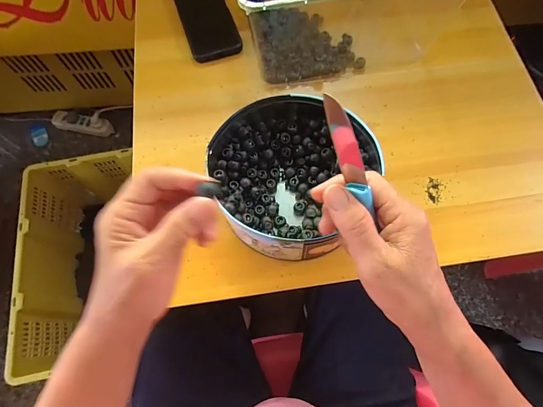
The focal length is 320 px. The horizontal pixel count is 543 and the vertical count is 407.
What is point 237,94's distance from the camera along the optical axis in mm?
483

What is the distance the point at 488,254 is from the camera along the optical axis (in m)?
0.385

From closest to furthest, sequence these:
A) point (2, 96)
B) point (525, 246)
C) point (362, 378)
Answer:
point (525, 246)
point (362, 378)
point (2, 96)

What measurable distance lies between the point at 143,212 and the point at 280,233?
0.582ft

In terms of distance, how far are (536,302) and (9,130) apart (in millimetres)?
1707

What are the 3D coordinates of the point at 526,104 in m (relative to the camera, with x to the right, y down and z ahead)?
(0.373, -0.144, 0.454)

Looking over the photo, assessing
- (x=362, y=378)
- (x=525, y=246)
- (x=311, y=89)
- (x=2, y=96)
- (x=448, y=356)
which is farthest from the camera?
(x=2, y=96)

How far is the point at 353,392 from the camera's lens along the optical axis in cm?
42.8

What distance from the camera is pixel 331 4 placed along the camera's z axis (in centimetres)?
54.3

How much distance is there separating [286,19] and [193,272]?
415mm

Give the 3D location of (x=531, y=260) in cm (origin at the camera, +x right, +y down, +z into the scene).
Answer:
(66.7, 14.6, 78.4)

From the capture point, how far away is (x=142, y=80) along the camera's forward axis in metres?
0.487

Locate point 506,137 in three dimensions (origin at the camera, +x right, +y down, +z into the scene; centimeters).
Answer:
(32.9, -9.3, 43.4)

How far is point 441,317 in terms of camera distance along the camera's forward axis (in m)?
0.209

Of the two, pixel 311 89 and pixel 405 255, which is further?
pixel 311 89

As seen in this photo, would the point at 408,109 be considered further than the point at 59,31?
No

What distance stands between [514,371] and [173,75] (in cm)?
73.5

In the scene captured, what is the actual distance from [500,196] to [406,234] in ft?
0.946

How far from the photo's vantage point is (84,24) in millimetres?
772

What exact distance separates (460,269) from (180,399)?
2.651 ft

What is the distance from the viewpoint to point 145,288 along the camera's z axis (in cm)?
23.0

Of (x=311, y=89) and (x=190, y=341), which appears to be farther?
(x=311, y=89)

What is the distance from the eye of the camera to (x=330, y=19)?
53.3 cm
